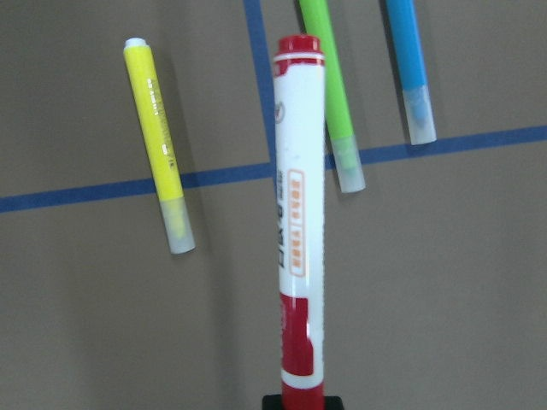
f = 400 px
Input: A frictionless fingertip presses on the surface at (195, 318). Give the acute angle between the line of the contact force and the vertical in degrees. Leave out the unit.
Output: 0
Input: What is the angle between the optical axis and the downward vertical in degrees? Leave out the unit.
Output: 10
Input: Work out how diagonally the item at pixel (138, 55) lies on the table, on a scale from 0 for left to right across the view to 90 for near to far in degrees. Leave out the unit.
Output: 80
